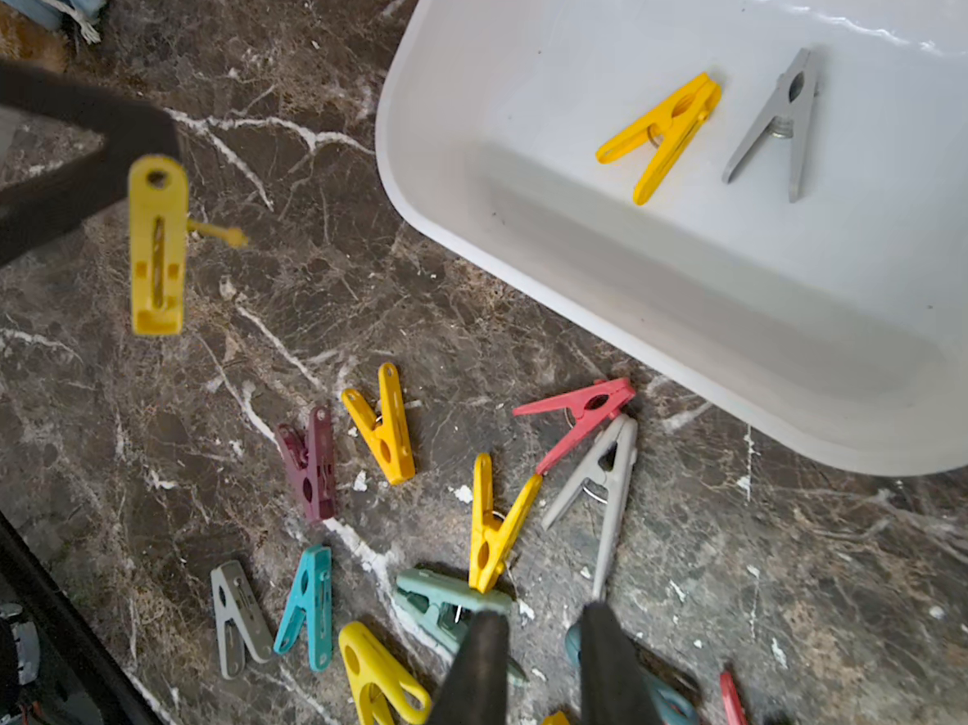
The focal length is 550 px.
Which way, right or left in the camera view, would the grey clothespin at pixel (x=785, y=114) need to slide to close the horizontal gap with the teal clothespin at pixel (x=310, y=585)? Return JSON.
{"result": "left"}
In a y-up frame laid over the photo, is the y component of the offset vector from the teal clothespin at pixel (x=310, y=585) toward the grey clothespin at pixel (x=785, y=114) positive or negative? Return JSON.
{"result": "positive"}
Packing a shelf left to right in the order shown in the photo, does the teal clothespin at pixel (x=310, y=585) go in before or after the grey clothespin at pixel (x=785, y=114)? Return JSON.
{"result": "before"}
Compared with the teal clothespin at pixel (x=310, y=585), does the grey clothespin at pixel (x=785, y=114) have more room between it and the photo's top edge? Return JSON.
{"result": "no"}
